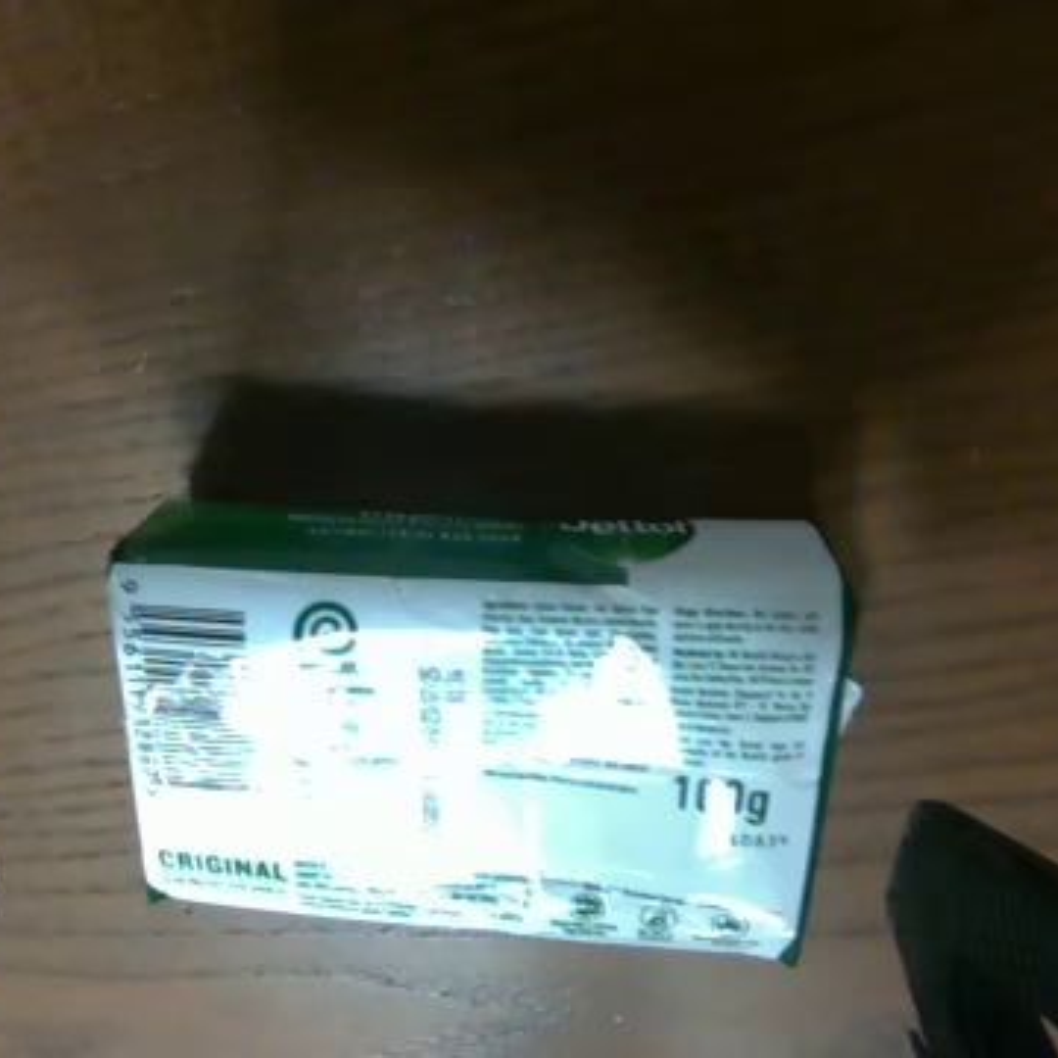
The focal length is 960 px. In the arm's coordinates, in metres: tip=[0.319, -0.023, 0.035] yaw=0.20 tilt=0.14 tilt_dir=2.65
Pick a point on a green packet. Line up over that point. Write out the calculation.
Green packet: at (483, 721)
Going straight down, the gripper lands at: (439, 752)
Error right in the picture ≈ 0.005 m
Error up in the picture ≈ 0.005 m
Picture right, in the arm's axes = (cos(yaw), sin(yaw)) = (cos(0.20), sin(0.20)) = (0.980, 0.199)
Picture up, in the arm's axes = (-sin(yaw), cos(yaw)) = (-0.199, 0.980)
Move = error right × picture right + error up × picture up = 0.005 × (0.980, 0.199) + 0.005 × (-0.199, 0.980) = (0.004, 0.006) m
Target = tip + move = (0.319, -0.023) + (0.004, 0.006) = (0.323, -0.017) m
Distance to move = √(0.004² + 0.006²) = 0.007 m
Lined up before the move (within 0.02 m)? 0.007 < 0.02, so yes
